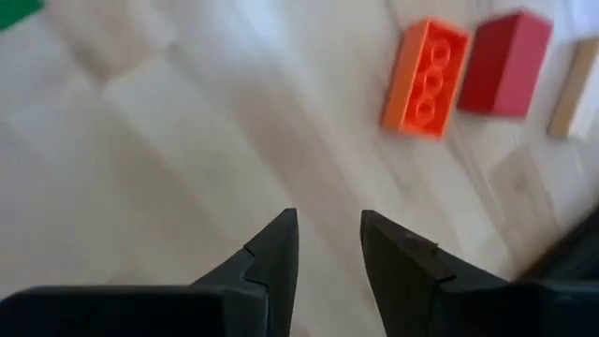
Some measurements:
the orange block at column 426, row 80 approach-axis distance ahead of gripper	9.2 centimeters
the red block at column 506, row 61 approach-axis distance ahead of gripper	9.5 centimeters
the orange block at column 426, row 80 left or right of hand	Right
gripper lateral delta to the red block at column 506, row 61	Right by 10.8 centimeters
